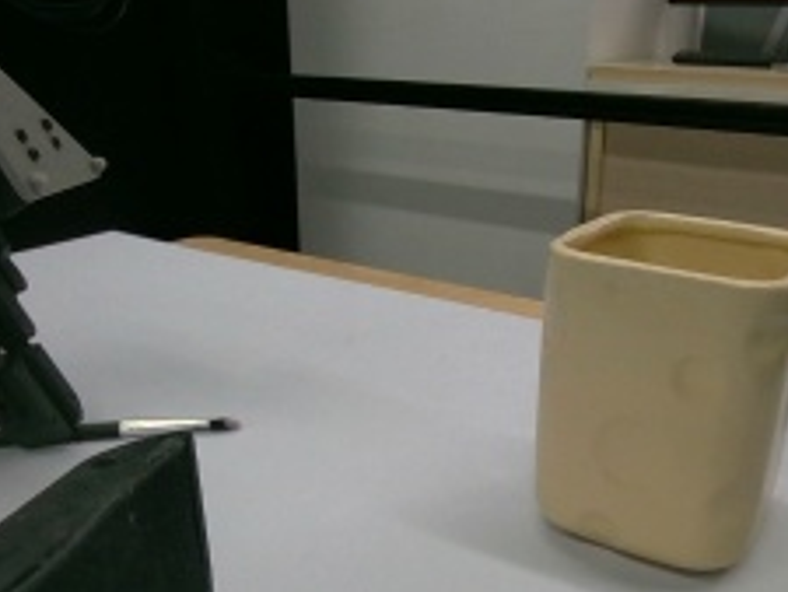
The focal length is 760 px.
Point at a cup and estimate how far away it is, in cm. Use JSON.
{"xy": [674, 292], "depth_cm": 22.4}
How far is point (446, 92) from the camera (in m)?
1.277
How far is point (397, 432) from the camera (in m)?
0.362
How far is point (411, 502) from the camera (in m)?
0.306
